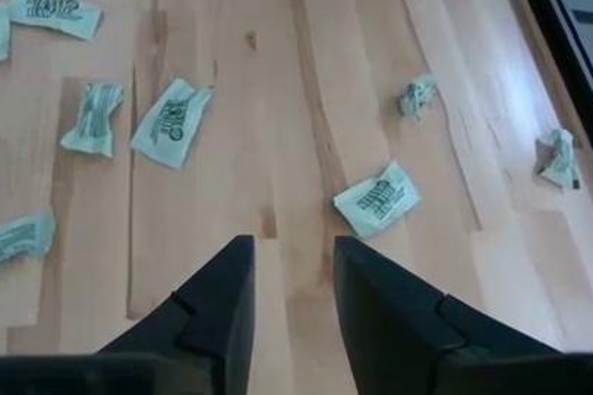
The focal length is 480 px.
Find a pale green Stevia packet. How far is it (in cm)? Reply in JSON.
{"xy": [381, 198], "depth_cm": 31.3}
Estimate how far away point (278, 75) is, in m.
0.34
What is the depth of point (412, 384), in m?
0.07
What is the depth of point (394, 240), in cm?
30.4
